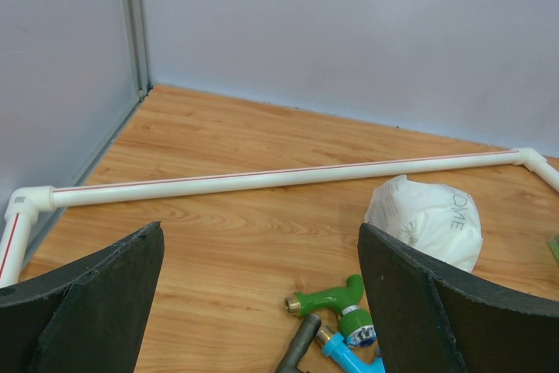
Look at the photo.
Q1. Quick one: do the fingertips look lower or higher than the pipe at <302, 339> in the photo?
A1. In the photo, the fingertips appear higher than the pipe at <302, 339>.

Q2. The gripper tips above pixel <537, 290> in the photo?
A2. Yes.

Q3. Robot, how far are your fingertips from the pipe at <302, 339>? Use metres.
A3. About 0.246 metres from the pipe at <302, 339>.

